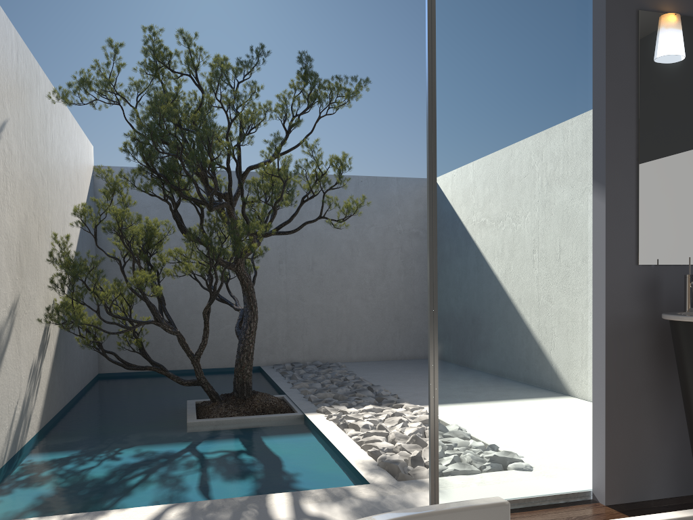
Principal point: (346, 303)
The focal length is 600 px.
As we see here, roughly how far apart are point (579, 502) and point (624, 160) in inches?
68.7

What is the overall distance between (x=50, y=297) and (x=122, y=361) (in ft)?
2.73

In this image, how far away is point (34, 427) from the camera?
462cm

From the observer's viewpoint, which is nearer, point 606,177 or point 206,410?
point 606,177

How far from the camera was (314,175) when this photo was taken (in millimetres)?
4826

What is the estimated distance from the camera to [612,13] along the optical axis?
2.96 metres

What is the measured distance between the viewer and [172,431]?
16.1 feet

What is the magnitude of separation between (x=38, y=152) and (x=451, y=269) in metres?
3.81

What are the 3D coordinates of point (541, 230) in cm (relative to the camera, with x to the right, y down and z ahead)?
(98, -37, 301)

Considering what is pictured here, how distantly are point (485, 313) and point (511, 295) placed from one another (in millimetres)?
165

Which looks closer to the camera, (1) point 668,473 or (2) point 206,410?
(1) point 668,473

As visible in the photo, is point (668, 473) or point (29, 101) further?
point (29, 101)

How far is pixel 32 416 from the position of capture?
4.56 metres

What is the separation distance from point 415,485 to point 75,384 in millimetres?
4401

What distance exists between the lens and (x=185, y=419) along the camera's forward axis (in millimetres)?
5348

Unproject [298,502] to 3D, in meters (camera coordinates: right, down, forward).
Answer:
(-0.25, 1.04, 3.12)

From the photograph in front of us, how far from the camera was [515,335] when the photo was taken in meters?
2.99

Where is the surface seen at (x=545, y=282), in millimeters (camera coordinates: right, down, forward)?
(1008, -105, 3028)

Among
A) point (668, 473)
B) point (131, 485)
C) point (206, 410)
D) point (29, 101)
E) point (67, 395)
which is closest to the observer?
point (668, 473)

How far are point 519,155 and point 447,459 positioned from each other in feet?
5.05

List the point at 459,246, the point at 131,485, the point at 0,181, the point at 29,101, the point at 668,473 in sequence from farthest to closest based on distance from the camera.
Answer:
the point at 29,101 → the point at 0,181 → the point at 131,485 → the point at 668,473 → the point at 459,246

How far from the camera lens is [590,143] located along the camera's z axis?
3076mm

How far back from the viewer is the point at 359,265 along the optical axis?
8.87 metres
